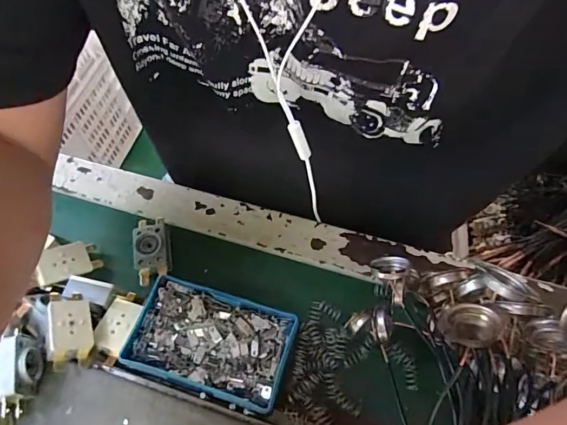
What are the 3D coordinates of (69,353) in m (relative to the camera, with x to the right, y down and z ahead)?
(-0.148, 0.098, 0.294)

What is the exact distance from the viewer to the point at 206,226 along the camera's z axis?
0.377 m

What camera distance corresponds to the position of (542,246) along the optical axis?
657 millimetres

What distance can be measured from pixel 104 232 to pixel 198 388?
0.164 meters

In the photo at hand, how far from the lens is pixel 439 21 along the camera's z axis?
0.201 m

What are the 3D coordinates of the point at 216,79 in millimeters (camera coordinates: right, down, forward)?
(-43, -85, 273)

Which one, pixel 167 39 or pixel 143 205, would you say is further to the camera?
pixel 143 205

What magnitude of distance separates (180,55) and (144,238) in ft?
0.507

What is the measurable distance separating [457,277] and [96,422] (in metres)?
0.254

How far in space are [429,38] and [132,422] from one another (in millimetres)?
289

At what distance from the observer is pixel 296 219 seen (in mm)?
375

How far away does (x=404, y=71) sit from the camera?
0.756ft

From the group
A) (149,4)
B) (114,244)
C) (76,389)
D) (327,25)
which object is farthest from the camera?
(114,244)

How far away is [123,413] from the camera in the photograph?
0.923ft

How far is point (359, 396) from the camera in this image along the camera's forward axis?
0.314m

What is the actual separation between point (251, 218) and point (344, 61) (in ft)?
0.595

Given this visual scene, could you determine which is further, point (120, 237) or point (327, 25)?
point (120, 237)

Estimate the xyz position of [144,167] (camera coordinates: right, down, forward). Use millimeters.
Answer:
(-460, -148, 1411)

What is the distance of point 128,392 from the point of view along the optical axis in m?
0.288

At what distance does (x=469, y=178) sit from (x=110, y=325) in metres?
0.348

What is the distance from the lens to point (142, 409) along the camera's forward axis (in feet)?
0.927

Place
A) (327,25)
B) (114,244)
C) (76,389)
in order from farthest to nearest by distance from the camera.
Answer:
1. (114,244)
2. (76,389)
3. (327,25)

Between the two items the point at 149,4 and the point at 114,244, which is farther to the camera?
the point at 114,244
